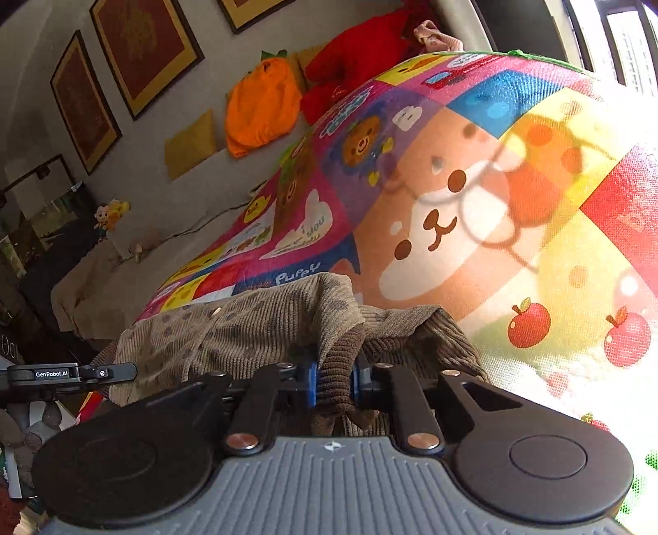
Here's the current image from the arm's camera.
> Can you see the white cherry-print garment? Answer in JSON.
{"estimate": false}
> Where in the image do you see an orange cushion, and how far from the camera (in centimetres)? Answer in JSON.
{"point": [263, 111], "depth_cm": 102.0}
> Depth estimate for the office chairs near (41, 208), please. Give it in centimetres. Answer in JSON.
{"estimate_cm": null}
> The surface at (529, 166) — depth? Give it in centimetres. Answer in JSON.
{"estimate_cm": 18.1}
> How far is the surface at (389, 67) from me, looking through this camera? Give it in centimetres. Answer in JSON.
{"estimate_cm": 65.7}
